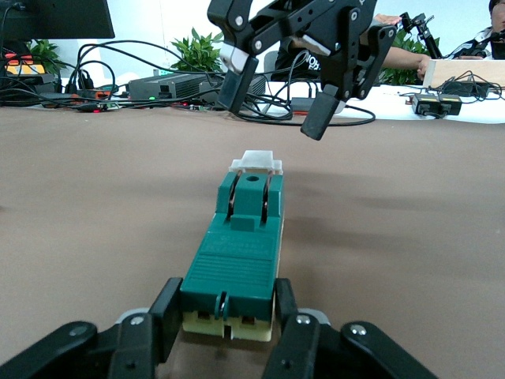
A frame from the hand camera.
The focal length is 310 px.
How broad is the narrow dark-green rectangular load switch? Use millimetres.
44 millimetres
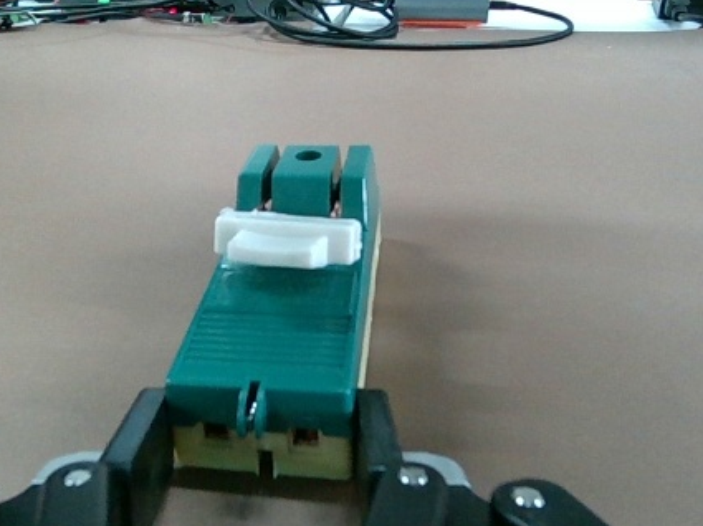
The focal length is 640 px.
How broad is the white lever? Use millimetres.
14 millimetres
